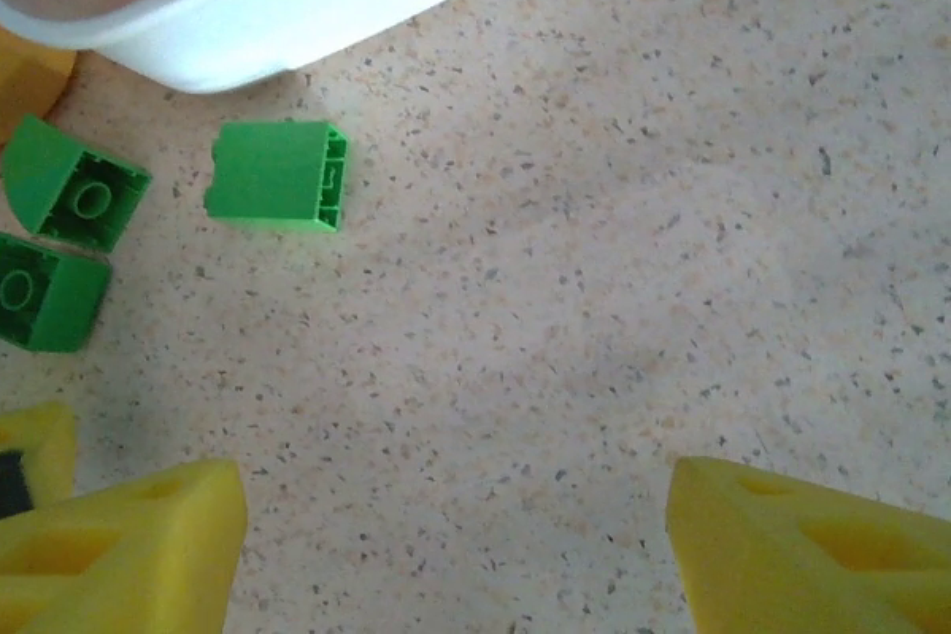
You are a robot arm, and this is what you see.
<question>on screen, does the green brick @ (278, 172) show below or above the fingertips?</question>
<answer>Above.</answer>
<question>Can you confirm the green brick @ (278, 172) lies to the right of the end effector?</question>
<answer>No.</answer>
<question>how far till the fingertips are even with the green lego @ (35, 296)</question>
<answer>Around 10.4 cm.</answer>
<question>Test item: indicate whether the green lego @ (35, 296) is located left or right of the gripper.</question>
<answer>Left.</answer>
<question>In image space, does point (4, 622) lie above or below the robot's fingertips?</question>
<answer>Below.</answer>
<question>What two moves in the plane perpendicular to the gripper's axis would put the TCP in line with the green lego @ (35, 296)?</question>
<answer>13.4 cm left and 2.6 cm down.</answer>
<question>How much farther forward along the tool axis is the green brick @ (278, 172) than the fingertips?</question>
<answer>Around 11.3 cm.</answer>
